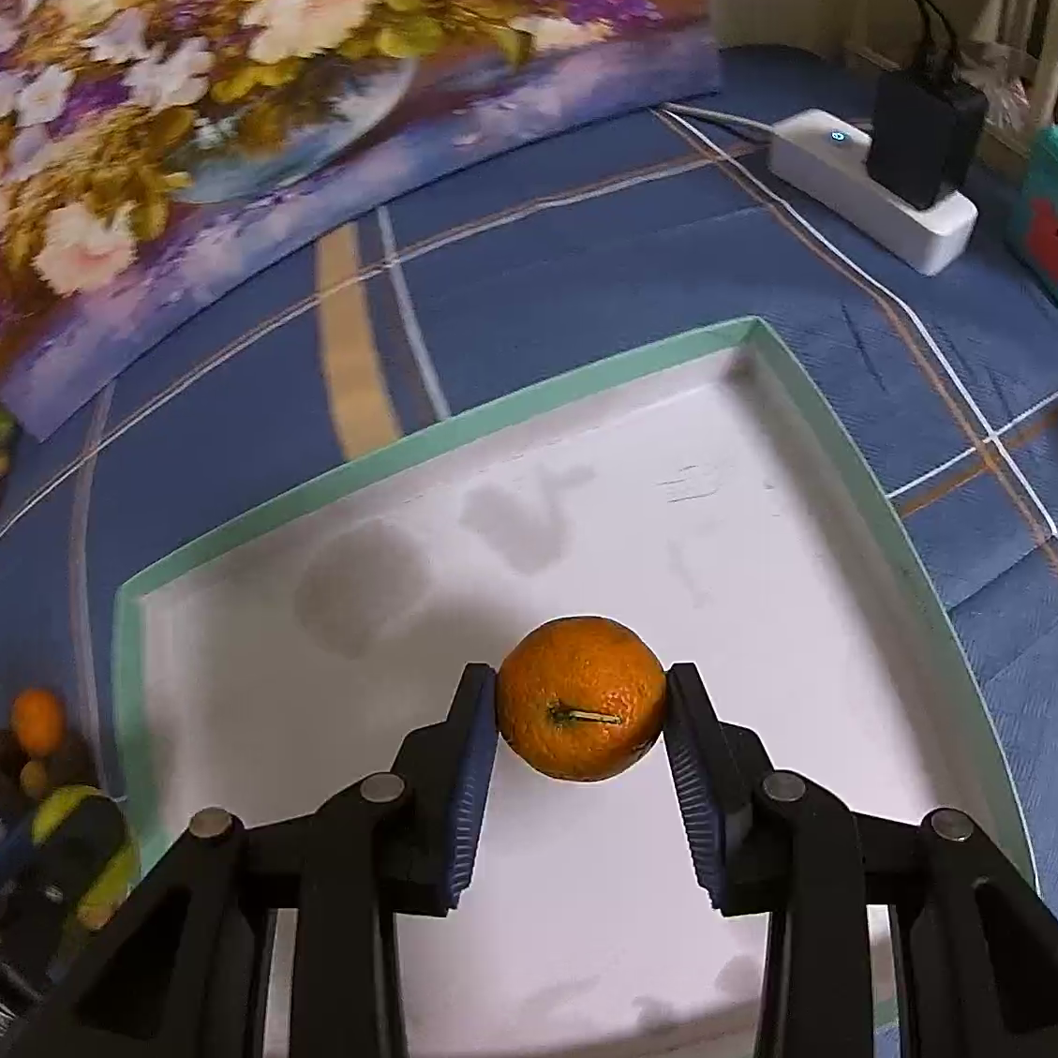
Query: Sorting objects by depth in ascending order, with depth measured from the camera, which comes last, the orange at (579, 698) or the flower painting?
Result: The flower painting.
Query: Sweeping the flower painting away from the orange at (579, 698) means moving it which way in the image, left or right?
Result: Left.
Query: Which side of the power strip, left or right in the camera view, faces away from the orange at (579, 698)?
Result: Right.
Query: If a point cloud filter discards everything beyond a cutoff distance, which of the orange at (579, 698) or the power strip could survive while the other is cut?
Result: The orange.
Query: Which side of the image centre is crowded by the flower painting, left or right?
Result: Left.
Query: Sweeping upward from the bottom border of the picture, would the power strip be reached before the orange at (579, 698)?
Result: No.
